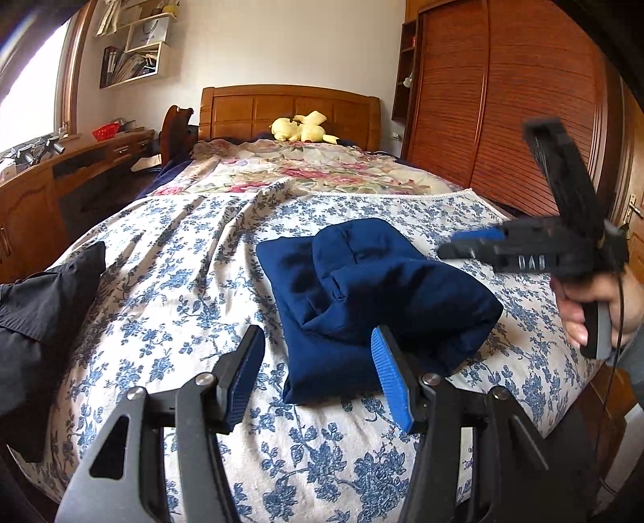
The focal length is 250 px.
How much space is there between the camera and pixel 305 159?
54.84 inches

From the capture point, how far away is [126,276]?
314mm

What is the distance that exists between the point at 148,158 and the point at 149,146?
28.7 centimetres

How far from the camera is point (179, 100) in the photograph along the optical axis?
1383 mm

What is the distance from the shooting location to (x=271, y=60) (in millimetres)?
1398

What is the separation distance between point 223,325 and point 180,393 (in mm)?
226

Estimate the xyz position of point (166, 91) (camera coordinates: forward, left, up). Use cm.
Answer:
(129.4, 121.8, 140.2)

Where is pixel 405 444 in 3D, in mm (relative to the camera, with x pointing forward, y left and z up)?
(158, -71, -147)

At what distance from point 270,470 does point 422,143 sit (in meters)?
1.849

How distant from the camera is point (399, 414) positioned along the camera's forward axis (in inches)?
2.82

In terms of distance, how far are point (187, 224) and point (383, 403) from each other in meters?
0.513

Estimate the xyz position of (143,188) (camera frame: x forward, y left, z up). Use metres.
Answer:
(0.937, 0.859, 0.387)

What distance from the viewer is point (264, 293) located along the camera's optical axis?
326 mm

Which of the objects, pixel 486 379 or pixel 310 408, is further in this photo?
pixel 486 379

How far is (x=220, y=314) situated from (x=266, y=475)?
0.708 feet

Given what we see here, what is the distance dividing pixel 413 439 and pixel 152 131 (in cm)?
227.2

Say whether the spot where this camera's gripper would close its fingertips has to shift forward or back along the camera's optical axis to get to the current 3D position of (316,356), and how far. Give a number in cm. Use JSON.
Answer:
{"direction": "forward", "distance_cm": 5.8}

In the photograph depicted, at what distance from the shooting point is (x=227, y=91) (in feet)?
4.676

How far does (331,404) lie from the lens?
0.192 meters

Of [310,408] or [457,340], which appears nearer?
[310,408]

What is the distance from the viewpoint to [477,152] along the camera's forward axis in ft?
3.322

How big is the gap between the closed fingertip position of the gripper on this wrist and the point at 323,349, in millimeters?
73

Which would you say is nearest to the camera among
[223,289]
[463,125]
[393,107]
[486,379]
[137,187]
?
[486,379]

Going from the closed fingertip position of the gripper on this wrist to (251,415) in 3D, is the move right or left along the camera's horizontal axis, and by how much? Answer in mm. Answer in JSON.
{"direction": "left", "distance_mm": 57}

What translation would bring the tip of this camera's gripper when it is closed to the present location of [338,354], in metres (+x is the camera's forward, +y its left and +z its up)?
(0.061, -0.015, -0.035)

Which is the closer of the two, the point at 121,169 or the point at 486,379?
the point at 486,379

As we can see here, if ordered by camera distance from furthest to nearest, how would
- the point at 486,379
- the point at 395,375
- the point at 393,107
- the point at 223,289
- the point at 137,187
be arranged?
the point at 393,107 → the point at 137,187 → the point at 223,289 → the point at 486,379 → the point at 395,375
